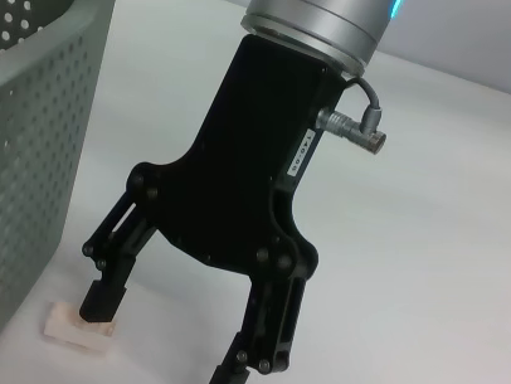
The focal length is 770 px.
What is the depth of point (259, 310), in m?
0.299
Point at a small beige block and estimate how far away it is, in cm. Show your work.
Location: (72, 326)
Endpoints: (47, 316), (111, 339)
Span in the image = √((111 - 47)² + (339 - 316)²) = 68 px
Actual span ≈ 3.1 cm
Distance from the camera = focal length · actual span / span in the image = 770 · 3.1 / 68 = 35.1 cm
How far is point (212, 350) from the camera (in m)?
0.374
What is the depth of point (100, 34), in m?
0.331
